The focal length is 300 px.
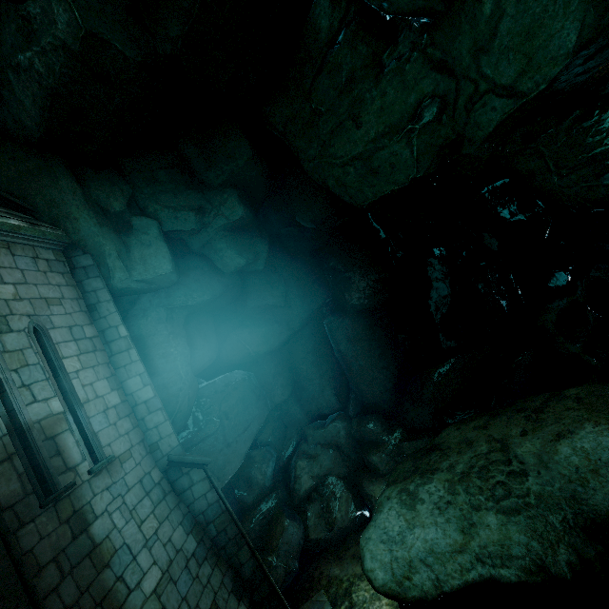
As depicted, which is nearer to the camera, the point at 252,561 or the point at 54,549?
the point at 54,549

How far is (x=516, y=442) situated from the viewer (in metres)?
5.94

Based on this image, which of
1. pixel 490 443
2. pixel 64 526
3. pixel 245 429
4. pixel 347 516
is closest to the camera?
pixel 64 526

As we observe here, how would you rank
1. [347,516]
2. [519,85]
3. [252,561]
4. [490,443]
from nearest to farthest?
[519,85] → [490,443] → [252,561] → [347,516]

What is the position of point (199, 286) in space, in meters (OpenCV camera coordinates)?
(-3.52, -0.59, 10.20)

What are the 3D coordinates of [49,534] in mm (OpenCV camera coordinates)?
(-3886, 3508, 4648)

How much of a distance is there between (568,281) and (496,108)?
1435 cm

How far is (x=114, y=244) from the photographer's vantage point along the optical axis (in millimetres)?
7836

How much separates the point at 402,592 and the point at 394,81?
8.98 meters

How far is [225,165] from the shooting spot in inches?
349

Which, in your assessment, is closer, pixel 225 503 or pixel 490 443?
pixel 490 443

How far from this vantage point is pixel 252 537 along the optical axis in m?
12.9

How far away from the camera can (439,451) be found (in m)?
7.09

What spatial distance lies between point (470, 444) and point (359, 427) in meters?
9.03

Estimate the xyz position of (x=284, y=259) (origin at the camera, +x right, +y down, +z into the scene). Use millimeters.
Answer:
(-912, -2113, 14234)

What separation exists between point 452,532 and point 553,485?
1814 mm

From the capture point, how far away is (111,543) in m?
5.36

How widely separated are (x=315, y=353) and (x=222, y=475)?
6.75 m

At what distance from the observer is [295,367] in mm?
15547

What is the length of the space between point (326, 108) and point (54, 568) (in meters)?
9.95

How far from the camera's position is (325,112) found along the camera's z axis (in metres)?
7.32

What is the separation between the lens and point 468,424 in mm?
7336

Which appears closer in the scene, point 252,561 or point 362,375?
point 252,561
